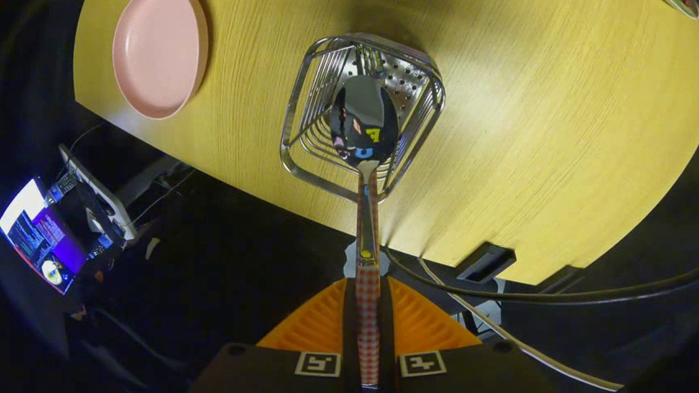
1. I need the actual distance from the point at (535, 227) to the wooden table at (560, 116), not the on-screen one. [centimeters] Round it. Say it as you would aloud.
Sixteen centimetres
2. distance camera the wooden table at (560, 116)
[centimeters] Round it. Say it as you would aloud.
Eighteen centimetres
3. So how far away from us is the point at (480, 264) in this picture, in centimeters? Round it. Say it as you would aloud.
Thirty-two centimetres
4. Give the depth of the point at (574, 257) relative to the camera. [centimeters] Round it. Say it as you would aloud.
Twenty-nine centimetres
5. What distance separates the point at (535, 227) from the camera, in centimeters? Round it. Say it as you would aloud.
Twenty-seven centimetres
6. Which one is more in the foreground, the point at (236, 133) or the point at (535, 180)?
The point at (535, 180)
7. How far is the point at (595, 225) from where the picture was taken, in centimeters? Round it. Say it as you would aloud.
Twenty-four centimetres
